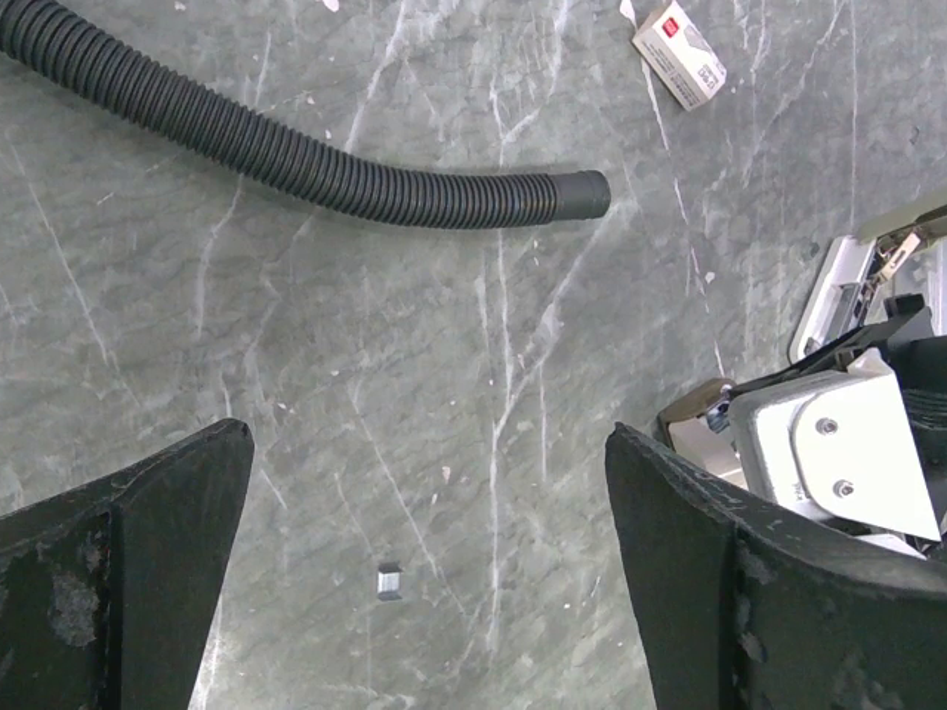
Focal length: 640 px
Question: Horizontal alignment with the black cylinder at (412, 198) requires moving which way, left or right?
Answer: left

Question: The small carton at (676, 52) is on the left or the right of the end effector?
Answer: right

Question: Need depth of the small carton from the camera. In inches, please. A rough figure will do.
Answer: ~14 inches

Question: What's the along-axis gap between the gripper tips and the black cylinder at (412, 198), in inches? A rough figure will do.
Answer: ~6 inches

